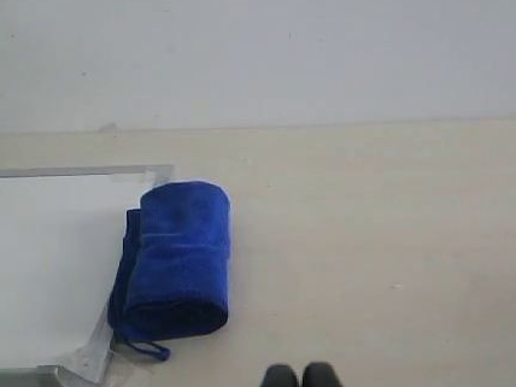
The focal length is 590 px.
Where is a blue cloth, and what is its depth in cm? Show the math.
Pixel: (176, 263)
Edge pixels: (118, 268), (228, 273)
Size in the image = √((228 - 118)² + (273 - 268)²) = 110 px
Real size ≈ 8.0 cm
Depth = focal length × real size / size in the image = 590 × 8.0 / 110 = 42.9 cm
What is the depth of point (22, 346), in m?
0.382
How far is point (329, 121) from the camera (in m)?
0.666
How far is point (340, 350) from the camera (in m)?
0.377
